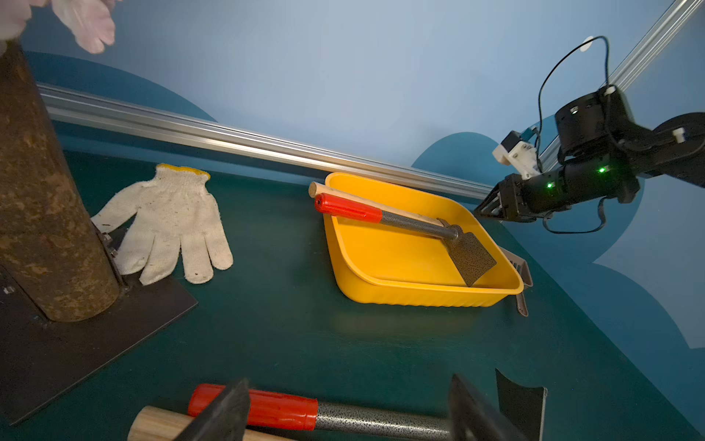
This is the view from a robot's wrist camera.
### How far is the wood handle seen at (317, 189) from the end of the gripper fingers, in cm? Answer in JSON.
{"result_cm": 27.6}

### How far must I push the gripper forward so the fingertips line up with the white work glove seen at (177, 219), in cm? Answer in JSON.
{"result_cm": 24.7}

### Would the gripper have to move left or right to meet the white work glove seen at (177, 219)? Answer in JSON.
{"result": "left"}

